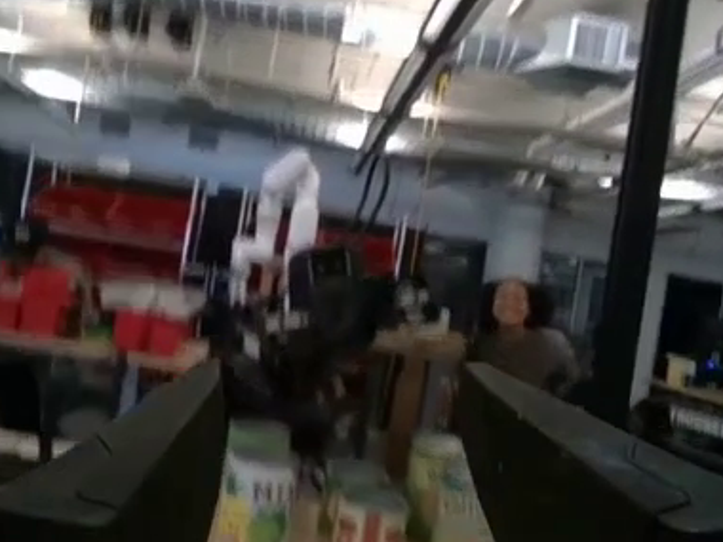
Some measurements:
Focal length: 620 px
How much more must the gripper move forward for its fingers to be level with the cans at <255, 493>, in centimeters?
31.8cm in the pointing direction.
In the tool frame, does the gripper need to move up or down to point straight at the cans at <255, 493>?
It's down.
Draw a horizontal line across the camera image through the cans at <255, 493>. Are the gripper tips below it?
No.
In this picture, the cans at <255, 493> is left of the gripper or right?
Left, as far as I can tell.
